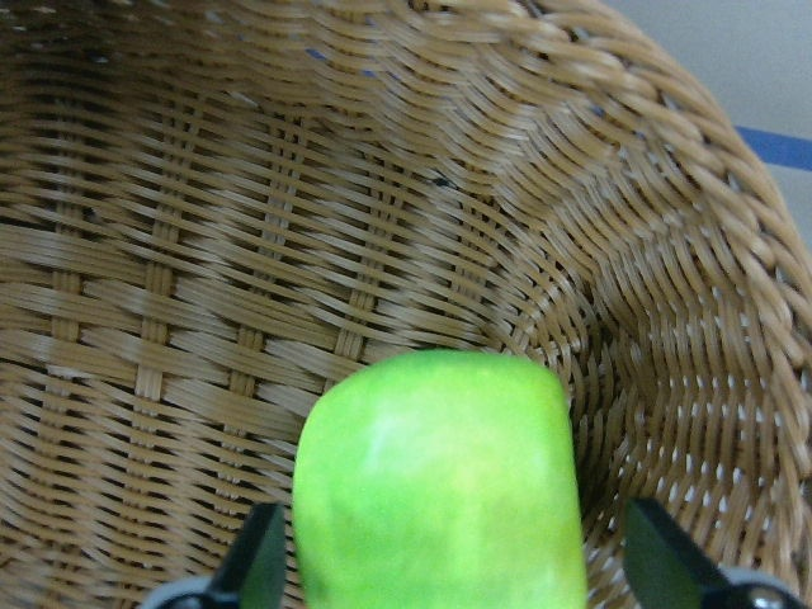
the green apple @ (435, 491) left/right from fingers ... Left: 6 mm
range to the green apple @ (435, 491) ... 135 mm
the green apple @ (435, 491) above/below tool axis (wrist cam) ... Up: 18 mm
